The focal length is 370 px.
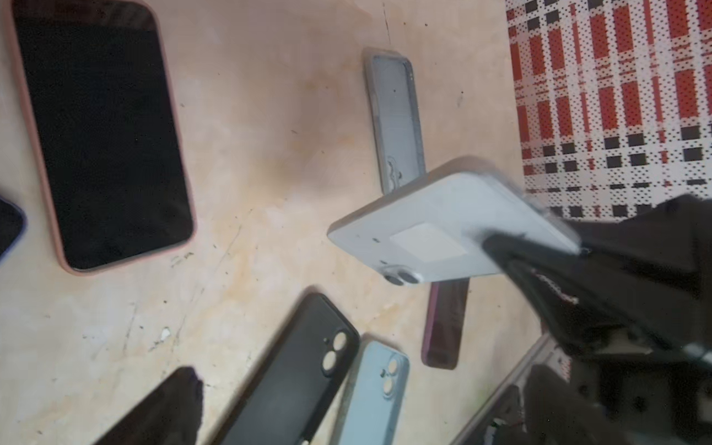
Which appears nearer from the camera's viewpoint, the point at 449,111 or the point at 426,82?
the point at 426,82

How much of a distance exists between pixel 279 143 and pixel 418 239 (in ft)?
0.522

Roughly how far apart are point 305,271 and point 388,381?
154mm

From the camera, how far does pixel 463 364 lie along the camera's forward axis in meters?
0.504

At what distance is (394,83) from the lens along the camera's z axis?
40.7 centimetres

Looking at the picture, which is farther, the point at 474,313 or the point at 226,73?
the point at 474,313

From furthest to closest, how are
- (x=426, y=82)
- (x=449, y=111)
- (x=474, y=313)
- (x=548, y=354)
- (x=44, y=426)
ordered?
(x=548, y=354) → (x=474, y=313) → (x=449, y=111) → (x=426, y=82) → (x=44, y=426)

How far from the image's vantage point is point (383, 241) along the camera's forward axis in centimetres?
22.3

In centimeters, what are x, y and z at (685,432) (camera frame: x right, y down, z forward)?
(13.0, 7.6, 15.3)

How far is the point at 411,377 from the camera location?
0.431m

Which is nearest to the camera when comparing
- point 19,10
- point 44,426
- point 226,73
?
point 19,10

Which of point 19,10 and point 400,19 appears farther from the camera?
point 400,19

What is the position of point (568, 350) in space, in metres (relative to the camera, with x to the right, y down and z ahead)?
(0.104, 0.057, 0.188)

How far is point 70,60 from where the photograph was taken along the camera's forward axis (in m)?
0.201

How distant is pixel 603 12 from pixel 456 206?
25.07 inches

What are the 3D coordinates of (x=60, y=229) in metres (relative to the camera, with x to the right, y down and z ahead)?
(-0.158, 0.003, 0.204)

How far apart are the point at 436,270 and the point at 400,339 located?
0.692 feet

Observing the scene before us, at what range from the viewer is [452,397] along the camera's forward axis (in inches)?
19.22

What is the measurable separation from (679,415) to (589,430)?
0.124 meters

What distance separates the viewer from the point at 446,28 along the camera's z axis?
487mm

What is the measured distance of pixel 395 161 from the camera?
1.342 feet

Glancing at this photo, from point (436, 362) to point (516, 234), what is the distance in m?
0.328

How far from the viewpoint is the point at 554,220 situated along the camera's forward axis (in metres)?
0.152
